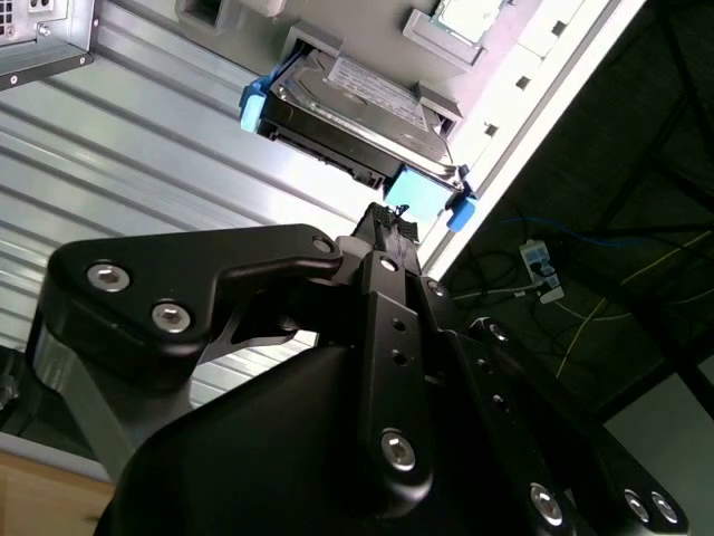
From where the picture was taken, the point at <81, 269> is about 0.070 m away.
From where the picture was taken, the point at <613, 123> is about 1.109 m away.
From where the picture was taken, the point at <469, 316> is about 1.463 m away.
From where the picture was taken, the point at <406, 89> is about 0.314 m away.
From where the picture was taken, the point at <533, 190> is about 1.220 m away.
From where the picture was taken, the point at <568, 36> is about 0.304 m away.
